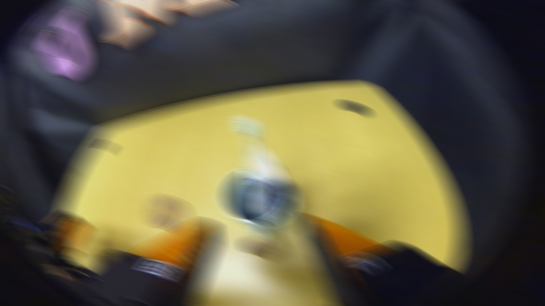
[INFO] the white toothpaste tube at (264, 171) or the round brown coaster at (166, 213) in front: white toothpaste tube
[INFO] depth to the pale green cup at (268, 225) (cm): 18.2
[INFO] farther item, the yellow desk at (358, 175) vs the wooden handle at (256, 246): yellow desk
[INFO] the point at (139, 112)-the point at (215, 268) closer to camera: point at (215, 268)
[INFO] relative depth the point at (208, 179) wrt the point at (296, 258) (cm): 10.7
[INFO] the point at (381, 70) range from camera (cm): 47.8
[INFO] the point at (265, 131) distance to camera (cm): 39.5
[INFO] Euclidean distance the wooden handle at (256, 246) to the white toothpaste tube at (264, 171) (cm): 8.9
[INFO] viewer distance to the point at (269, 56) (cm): 43.4
